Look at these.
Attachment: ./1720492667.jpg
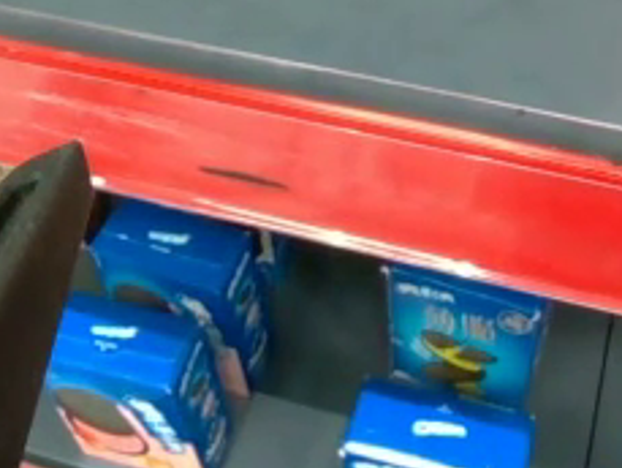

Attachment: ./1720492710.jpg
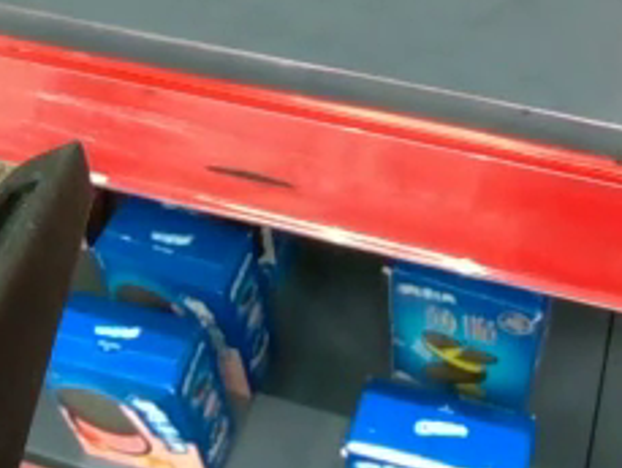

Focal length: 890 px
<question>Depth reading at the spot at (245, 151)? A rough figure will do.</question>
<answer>around 26 cm</answer>
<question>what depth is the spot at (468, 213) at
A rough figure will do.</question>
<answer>around 24 cm</answer>
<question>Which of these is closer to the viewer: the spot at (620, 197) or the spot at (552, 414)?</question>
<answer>the spot at (620, 197)</answer>
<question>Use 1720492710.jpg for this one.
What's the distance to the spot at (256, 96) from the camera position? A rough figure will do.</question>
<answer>around 24 cm</answer>
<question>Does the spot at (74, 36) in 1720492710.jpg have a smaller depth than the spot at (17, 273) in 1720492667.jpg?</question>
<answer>nope</answer>
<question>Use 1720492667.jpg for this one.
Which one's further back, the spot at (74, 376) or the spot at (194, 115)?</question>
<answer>the spot at (74, 376)</answer>
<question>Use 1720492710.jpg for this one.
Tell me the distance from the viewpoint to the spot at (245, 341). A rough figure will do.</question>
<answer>around 59 cm</answer>
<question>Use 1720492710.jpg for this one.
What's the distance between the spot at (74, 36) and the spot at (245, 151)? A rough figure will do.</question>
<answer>around 6 cm</answer>
